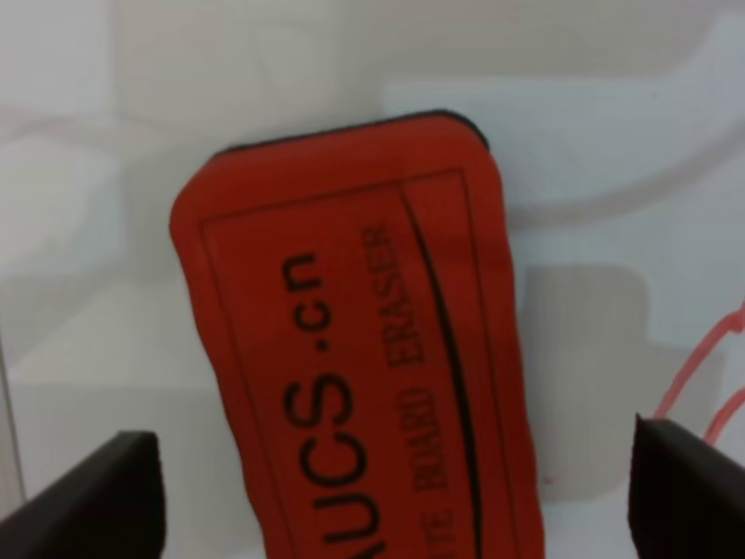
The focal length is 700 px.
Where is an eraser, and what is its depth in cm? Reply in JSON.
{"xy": [350, 351], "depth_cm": 12.2}
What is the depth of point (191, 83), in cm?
12.7
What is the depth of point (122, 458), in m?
0.10
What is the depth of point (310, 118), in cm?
13.0
